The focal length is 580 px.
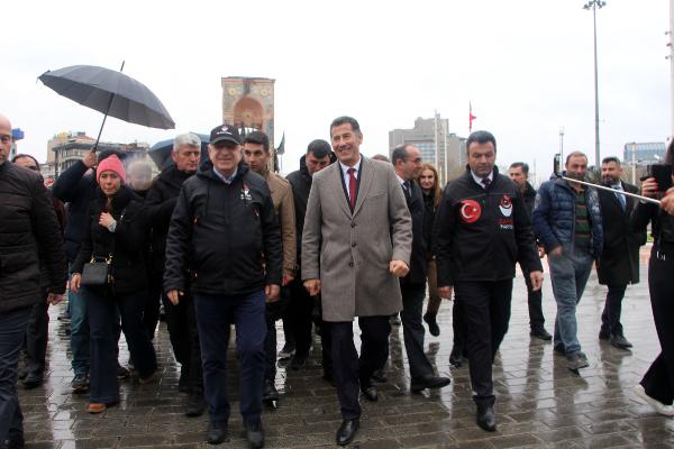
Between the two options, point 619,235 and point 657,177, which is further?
point 619,235

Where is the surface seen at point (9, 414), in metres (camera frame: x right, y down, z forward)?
(-1.89, 1.10, 3.34)

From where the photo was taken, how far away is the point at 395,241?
4168 millimetres

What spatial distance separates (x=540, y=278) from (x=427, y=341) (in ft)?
8.21

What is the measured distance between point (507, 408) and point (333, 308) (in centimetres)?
163

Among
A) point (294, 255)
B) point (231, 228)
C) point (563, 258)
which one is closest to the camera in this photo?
point (231, 228)

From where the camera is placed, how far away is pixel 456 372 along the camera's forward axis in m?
5.51

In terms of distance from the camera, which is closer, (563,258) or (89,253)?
(89,253)

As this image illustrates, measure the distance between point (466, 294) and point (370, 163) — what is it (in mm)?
1227

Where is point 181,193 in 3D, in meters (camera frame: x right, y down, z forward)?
(-1.10, -0.22, 4.09)

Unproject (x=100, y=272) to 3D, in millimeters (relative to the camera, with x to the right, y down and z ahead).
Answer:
(-1845, 373, 4527)

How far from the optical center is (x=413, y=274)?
5062 millimetres

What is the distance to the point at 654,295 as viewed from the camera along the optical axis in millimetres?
3982

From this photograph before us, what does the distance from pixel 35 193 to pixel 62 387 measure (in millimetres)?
2229

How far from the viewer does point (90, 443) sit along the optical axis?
388 centimetres

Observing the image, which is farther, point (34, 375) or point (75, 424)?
point (34, 375)

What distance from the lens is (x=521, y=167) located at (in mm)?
8156

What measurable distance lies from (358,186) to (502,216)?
1.14 metres

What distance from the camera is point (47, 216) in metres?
3.77

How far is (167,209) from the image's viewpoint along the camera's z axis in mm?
4730

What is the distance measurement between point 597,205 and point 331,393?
10.8 feet

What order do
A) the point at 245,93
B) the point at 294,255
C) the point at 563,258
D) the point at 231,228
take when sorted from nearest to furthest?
the point at 231,228 → the point at 294,255 → the point at 563,258 → the point at 245,93

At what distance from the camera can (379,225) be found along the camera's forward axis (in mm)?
4195
